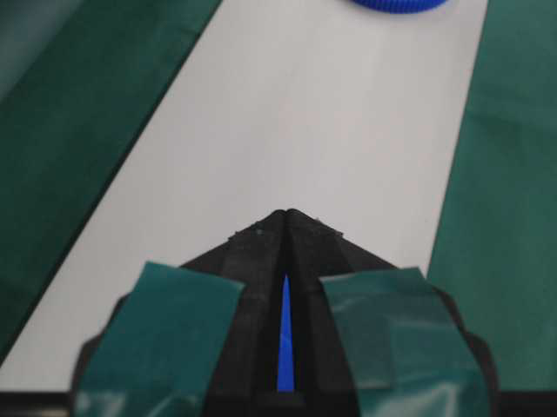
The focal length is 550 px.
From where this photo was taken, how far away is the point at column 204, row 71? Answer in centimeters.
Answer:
43.1
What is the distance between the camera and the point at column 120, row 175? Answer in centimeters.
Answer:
37.3
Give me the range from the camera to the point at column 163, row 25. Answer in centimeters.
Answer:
46.1
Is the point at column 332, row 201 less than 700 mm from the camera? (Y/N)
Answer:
Y
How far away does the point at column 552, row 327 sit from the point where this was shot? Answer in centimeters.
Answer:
33.0
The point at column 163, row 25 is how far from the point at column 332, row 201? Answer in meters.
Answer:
0.217
